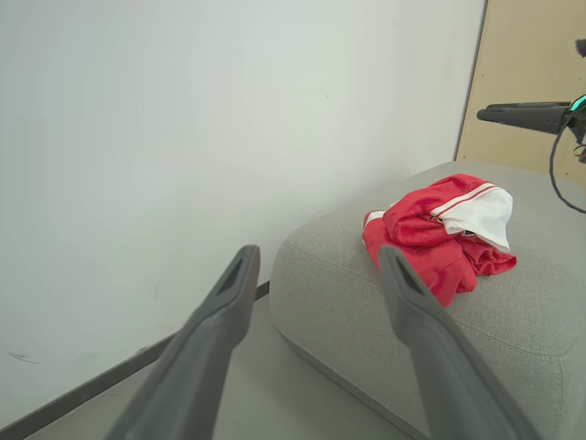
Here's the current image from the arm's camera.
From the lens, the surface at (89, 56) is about 55.2 centimetres away.
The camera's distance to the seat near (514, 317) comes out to 38.4 centimetres.
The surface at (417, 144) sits 147.6 centimetres from the camera.
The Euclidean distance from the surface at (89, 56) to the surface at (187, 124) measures 20.5 centimetres.
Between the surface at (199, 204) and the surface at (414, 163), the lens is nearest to the surface at (199, 204).
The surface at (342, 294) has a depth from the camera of 53.7 centimetres.
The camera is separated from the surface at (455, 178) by 47.9 centimetres.
